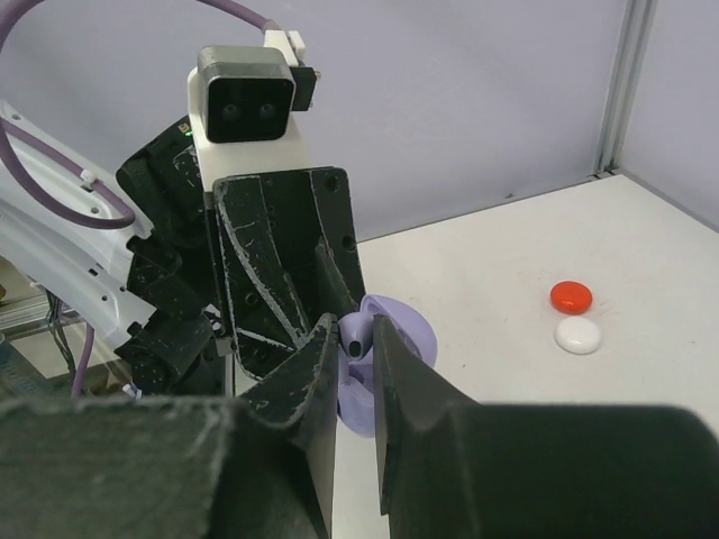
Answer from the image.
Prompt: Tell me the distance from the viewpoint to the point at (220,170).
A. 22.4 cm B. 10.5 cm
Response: A.

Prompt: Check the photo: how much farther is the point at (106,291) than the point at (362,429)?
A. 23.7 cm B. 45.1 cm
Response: A.

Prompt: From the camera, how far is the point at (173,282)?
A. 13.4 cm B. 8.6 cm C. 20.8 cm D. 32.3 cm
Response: D.

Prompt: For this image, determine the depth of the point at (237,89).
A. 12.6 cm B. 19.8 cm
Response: B.

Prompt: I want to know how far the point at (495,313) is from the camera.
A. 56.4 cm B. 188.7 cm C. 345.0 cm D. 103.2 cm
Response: A.

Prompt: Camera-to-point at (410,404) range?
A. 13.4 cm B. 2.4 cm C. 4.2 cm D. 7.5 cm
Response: D.

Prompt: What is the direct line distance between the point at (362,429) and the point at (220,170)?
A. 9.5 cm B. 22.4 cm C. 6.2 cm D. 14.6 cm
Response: D.

